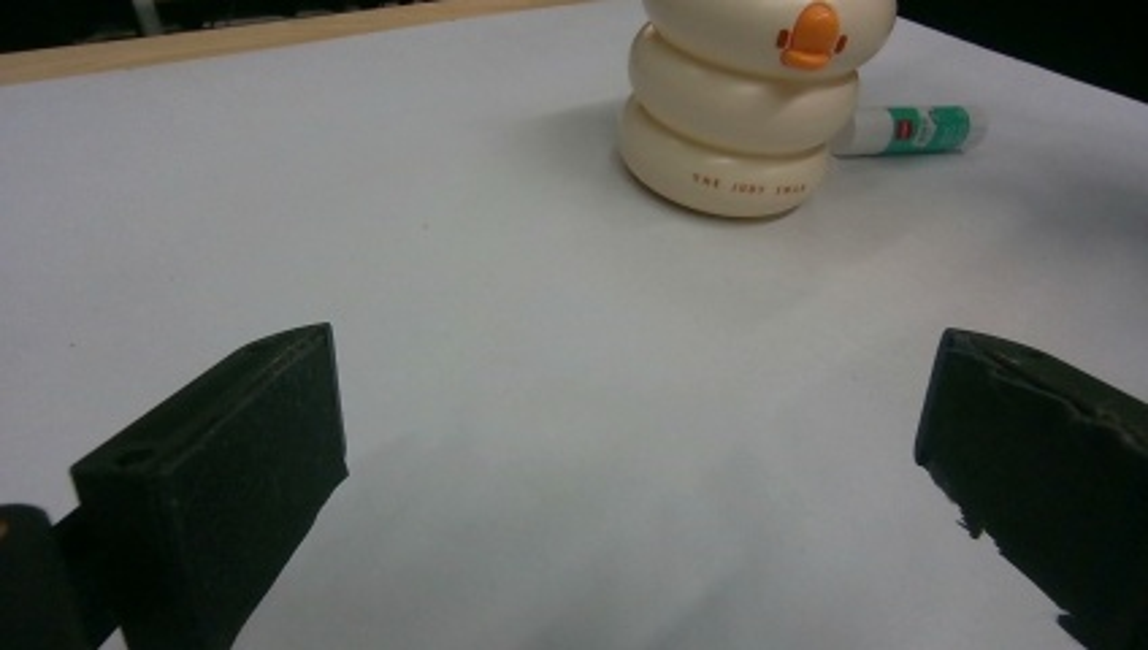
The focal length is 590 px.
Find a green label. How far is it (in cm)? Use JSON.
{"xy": [930, 128], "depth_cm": 32.9}
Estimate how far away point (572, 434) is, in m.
0.180
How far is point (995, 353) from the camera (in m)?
0.070
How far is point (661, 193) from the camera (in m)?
0.269
